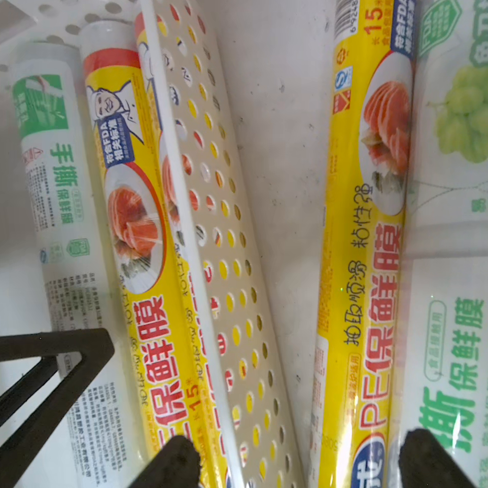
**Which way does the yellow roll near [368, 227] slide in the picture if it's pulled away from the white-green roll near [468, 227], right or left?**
left

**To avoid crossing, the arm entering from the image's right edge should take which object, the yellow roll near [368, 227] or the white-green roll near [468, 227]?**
the white-green roll

